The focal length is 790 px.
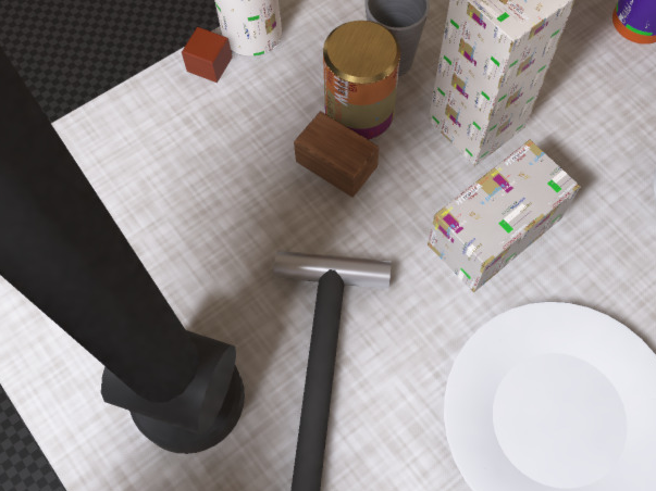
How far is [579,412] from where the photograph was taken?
2.346 feet

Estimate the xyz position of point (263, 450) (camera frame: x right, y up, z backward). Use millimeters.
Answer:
(-57, -182, -712)

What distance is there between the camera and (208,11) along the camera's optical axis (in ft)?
6.099

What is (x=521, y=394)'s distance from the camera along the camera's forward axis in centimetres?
72.3

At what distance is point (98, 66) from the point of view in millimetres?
1800

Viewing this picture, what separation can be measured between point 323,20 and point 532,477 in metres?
0.540

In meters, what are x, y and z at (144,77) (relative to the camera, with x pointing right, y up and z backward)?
(-0.199, 0.183, -0.875)

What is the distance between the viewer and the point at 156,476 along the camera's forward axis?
705mm

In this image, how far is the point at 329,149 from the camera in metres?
0.786

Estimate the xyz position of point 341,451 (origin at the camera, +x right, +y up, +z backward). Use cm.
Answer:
(1.2, -18.4, -71.0)

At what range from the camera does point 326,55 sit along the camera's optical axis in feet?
2.463

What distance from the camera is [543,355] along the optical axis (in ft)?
2.418

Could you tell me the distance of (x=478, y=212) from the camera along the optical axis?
0.724 m
